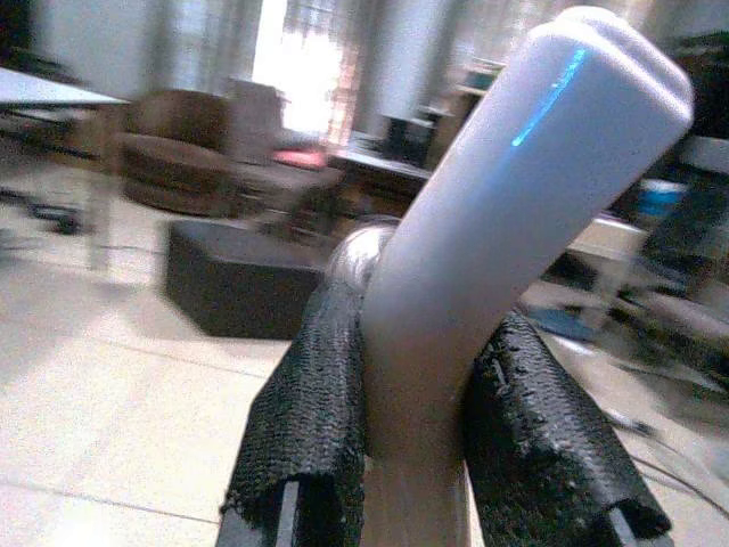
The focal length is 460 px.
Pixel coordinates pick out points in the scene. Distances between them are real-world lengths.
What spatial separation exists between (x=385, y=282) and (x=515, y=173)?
0.99 inches

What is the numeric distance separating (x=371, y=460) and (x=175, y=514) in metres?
1.006

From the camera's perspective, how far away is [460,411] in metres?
0.074

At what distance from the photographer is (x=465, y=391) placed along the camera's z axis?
0.239 ft

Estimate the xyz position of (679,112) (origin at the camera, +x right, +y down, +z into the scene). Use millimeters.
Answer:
(42, -21, 62)

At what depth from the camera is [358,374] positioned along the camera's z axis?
0.218 feet

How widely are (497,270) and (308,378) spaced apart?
30mm

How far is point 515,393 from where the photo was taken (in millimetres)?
63

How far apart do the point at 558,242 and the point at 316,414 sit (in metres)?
0.041

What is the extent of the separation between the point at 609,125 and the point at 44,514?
1115 mm

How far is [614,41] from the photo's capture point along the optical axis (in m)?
0.061

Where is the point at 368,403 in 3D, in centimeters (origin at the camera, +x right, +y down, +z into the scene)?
(0.1, 2.3, 7.6)

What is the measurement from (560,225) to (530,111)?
0.053 feet

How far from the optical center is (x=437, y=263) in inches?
2.62

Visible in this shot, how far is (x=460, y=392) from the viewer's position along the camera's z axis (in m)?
0.073

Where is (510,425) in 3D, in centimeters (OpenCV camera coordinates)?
(1.9, 2.1, 6.0)

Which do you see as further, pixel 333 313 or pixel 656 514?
pixel 333 313

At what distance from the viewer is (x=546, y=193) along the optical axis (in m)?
0.062

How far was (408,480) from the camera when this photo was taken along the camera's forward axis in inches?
3.13
